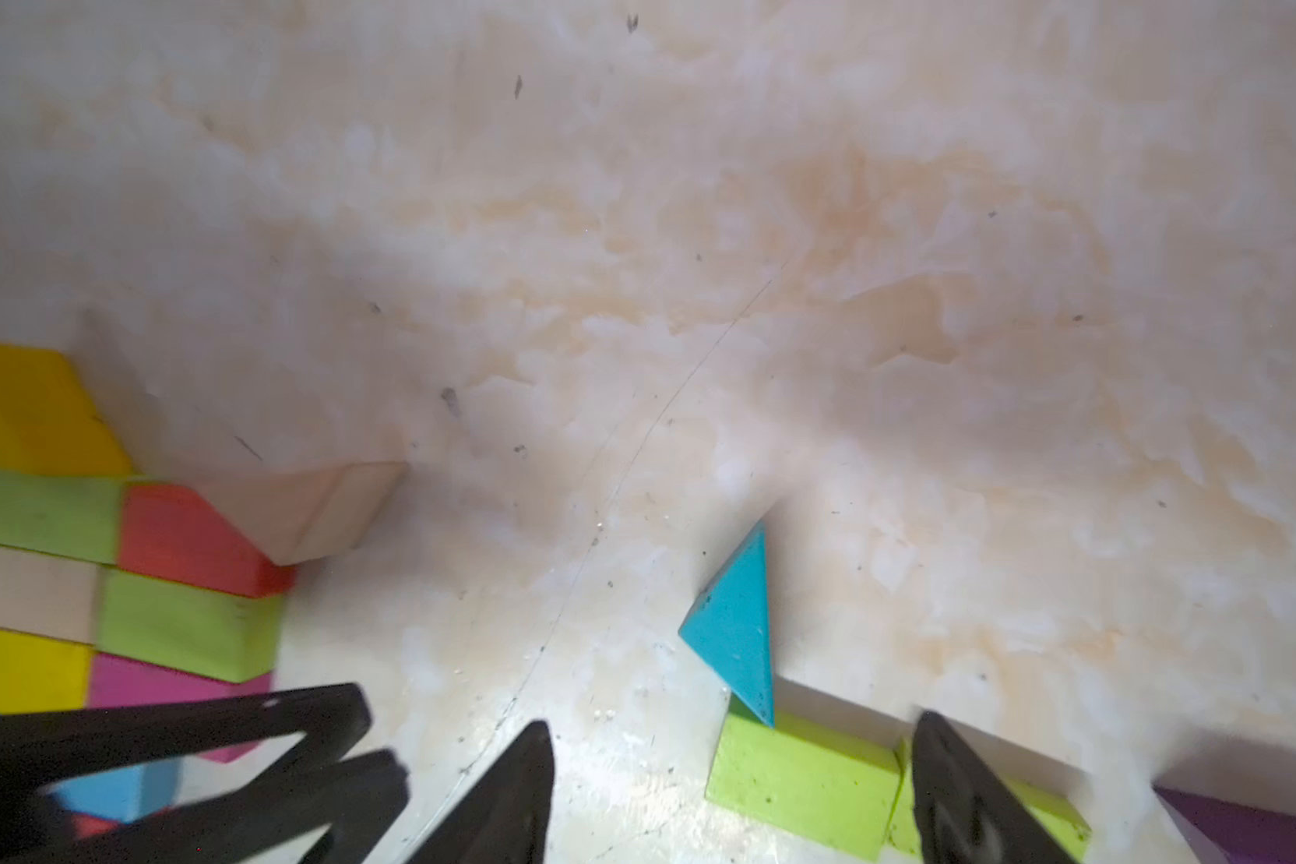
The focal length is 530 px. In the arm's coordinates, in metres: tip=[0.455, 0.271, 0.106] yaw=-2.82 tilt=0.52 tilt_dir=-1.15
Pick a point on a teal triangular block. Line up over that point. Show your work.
Teal triangular block: pixel (741, 632)
Going straight down, the gripper lands at: (735, 649)
Offset right in the image ≈ 0.002 m
Offset up in the image ≈ 0.005 m
Image right, in the arm's axes = (cos(yaw), sin(yaw)) = (cos(-2.82), sin(-2.82)) = (-0.949, -0.316)
Image up, in the arm's axes = (-sin(yaw), cos(yaw)) = (0.316, -0.949)
Move = offset right × image right + offset up × image up = 0.002 × (-0.949, -0.316) + 0.005 × (0.316, -0.949) = (0.000, -0.005) m
Target = tip + move = (0.455, 0.271) + (0.000, -0.005) = (0.455, 0.266) m
Distance to move = √(0.000² + (-0.005)²) = 0.005 m
Lined up before moving (within 0.02 m)? 0.005 < 0.02, so yes
